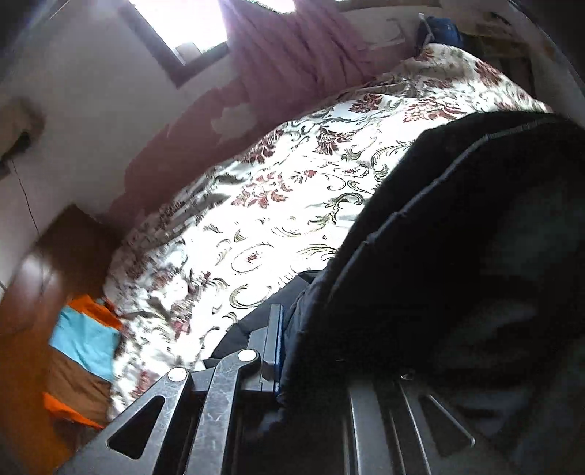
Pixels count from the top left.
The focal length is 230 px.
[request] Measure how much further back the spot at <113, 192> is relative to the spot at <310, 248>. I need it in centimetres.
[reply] About 61.9 cm
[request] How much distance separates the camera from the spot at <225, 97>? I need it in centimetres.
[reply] About 83.0 cm
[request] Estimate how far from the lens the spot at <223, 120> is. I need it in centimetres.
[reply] About 90.3 cm
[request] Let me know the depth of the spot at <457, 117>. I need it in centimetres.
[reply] About 29.1 cm
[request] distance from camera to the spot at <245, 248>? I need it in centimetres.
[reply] About 36.5 cm
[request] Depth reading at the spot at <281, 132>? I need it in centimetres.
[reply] About 71.9 cm
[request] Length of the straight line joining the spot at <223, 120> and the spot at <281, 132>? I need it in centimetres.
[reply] About 39.6 cm
